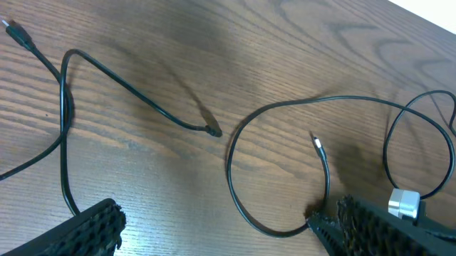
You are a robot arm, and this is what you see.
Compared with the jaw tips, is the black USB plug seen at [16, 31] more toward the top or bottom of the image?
top

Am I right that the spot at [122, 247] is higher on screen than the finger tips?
no

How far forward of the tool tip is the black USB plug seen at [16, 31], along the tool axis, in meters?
0.178 meters

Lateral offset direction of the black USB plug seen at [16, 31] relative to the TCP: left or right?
left

